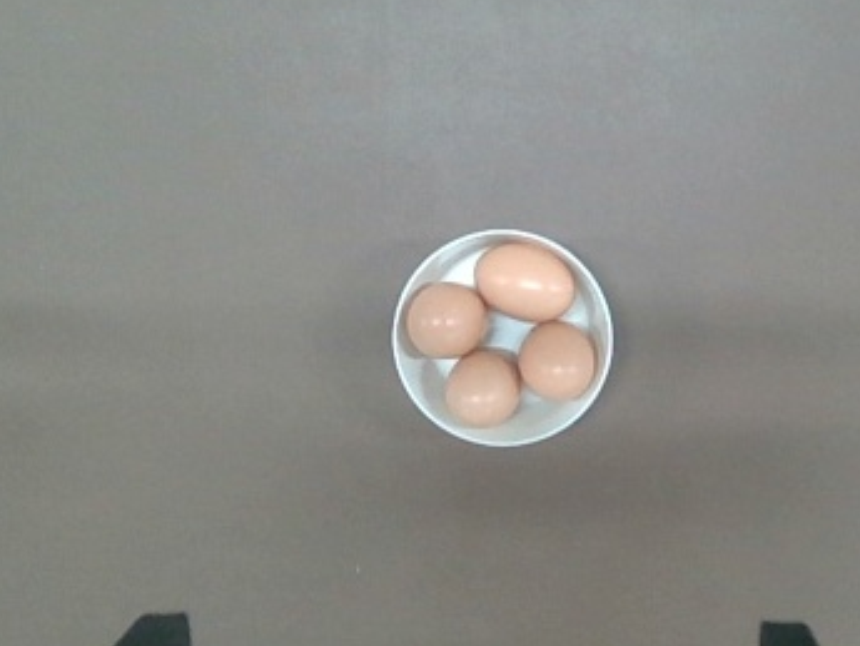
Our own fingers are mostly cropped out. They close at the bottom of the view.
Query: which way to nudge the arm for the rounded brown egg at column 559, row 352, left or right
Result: right
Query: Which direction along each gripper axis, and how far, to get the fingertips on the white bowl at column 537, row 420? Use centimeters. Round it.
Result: 1 centimeter right, 5 centimeters down and 37 centimeters forward
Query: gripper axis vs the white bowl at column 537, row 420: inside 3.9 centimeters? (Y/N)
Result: N
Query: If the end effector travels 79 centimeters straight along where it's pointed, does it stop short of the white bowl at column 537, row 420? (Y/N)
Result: N
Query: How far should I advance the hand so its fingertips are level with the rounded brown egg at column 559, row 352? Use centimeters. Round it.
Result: about 36 centimeters
